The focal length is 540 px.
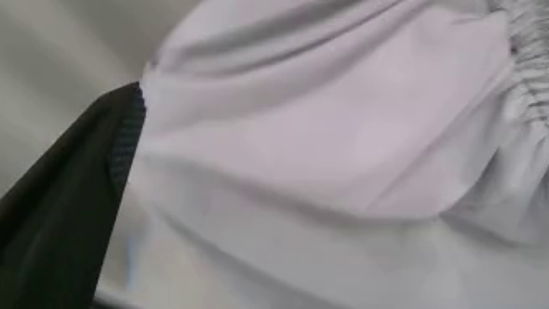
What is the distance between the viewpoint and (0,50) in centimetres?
99.7

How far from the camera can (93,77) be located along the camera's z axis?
113.4cm

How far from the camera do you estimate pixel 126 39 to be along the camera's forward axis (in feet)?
3.633

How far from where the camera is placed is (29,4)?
3.153ft

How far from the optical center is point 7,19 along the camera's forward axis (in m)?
0.973

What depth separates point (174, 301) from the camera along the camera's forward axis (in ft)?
4.612

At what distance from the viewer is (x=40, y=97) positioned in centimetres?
109.5
